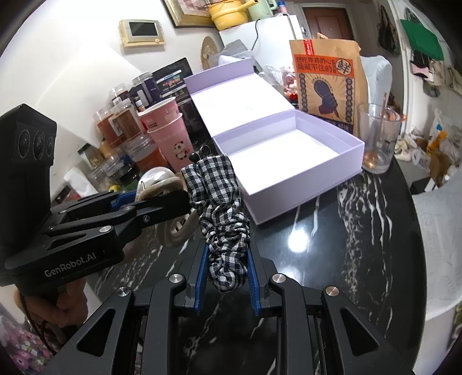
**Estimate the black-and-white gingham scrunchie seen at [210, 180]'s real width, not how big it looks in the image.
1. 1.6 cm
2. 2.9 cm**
2

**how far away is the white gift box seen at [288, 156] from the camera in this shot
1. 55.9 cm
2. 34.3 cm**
2

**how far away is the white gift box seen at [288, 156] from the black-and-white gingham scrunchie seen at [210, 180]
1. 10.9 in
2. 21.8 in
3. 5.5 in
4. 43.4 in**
1

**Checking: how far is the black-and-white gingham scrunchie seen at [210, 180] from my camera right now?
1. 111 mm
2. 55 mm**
1

